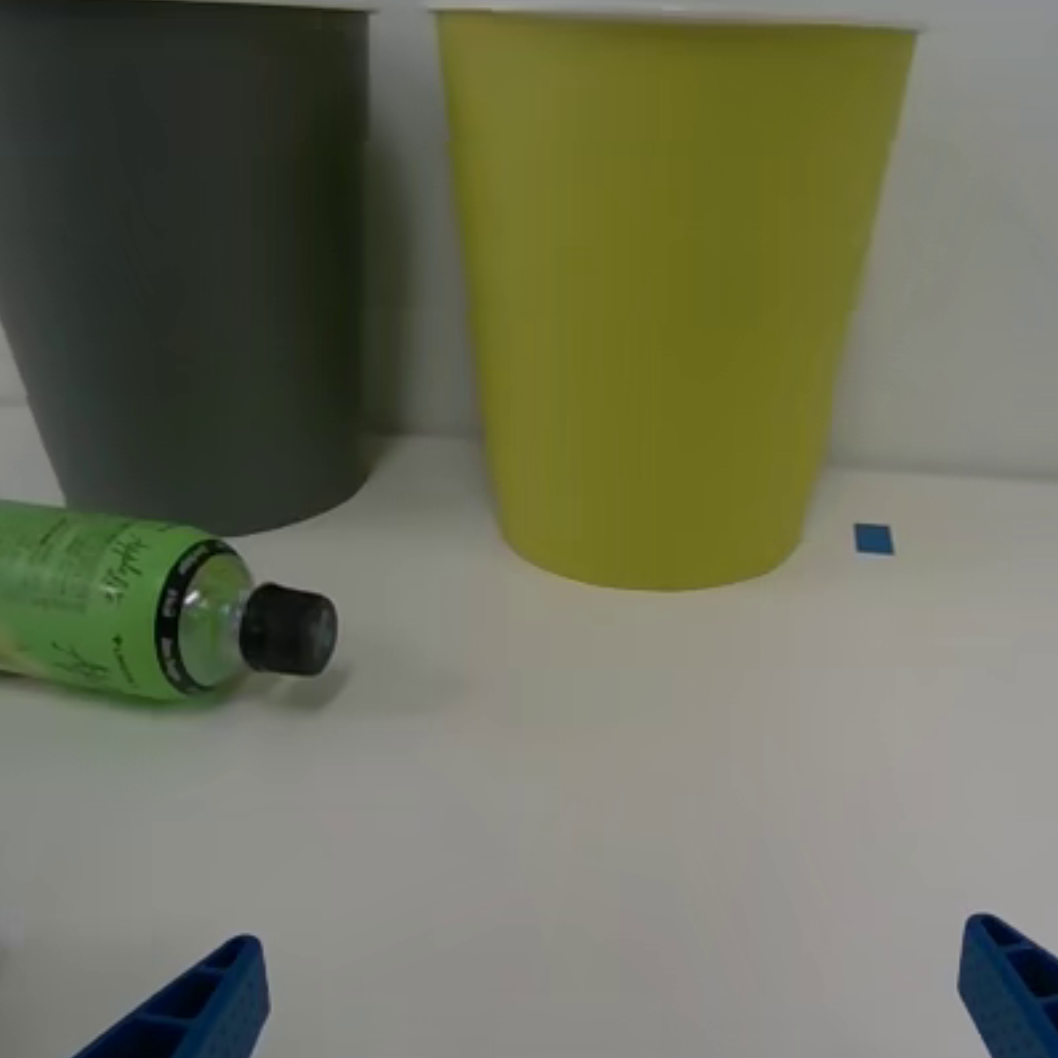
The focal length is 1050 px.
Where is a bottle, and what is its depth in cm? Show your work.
Location: (46, 594)
Edge pixels: (140, 698), (165, 525)
Apparent size = √((165 - 140)² + (698 - 525)²) = 175 px
True size ≈ 6.2 cm
Distance = focal length × true size / apparent size = 1050 × 6.2 / 175 = 37.2 cm
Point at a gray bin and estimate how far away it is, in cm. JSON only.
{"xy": [174, 253], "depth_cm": 43.1}
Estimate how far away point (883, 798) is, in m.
0.354
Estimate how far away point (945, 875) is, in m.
0.322
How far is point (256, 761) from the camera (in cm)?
35.8
